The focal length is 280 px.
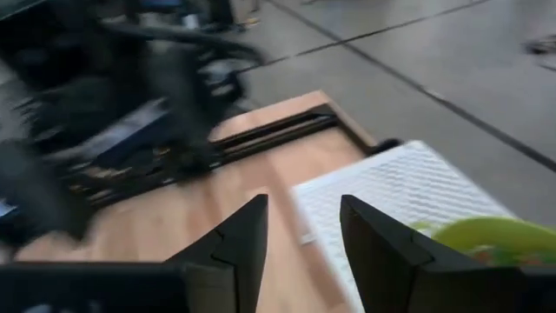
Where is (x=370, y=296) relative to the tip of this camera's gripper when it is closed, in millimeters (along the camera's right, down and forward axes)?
(15, 20, -30)

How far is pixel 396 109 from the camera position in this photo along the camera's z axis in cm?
211.4

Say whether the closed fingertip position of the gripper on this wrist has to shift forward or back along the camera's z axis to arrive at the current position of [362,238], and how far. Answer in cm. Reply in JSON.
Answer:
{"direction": "back", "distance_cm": 2.7}

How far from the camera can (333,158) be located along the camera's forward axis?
24.69 inches

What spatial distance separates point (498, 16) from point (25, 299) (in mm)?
4225

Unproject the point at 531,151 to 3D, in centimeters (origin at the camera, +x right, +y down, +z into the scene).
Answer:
(149.4, -3.7, 165.3)

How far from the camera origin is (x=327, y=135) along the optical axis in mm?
687

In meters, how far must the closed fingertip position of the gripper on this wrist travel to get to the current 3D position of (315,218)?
0.258

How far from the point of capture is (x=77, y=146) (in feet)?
0.549

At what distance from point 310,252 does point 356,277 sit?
402mm

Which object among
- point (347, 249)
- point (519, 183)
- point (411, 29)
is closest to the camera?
point (347, 249)

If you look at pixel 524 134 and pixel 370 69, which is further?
pixel 370 69

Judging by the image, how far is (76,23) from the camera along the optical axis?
0.157 m

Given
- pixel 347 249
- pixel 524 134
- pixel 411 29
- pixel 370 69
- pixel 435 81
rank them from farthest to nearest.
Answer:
pixel 411 29
pixel 370 69
pixel 435 81
pixel 524 134
pixel 347 249

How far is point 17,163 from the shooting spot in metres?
0.135

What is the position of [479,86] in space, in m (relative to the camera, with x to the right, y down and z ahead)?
(1.578, -0.561, 2.200)

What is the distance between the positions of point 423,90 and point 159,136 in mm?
2468

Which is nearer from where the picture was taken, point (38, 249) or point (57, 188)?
point (57, 188)

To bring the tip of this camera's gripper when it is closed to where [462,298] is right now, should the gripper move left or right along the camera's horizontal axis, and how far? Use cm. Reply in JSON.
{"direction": "right", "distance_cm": 1.9}

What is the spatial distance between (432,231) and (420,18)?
3883 mm

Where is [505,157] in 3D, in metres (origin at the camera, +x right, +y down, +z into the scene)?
(1.335, -0.001, 1.646)

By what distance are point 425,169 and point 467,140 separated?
1.720 meters

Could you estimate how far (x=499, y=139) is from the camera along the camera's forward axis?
69.19 inches

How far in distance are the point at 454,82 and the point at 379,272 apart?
2703 millimetres

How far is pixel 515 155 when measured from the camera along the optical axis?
1.646 meters

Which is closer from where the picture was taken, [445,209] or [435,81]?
[445,209]

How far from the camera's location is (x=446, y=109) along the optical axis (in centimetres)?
204.3
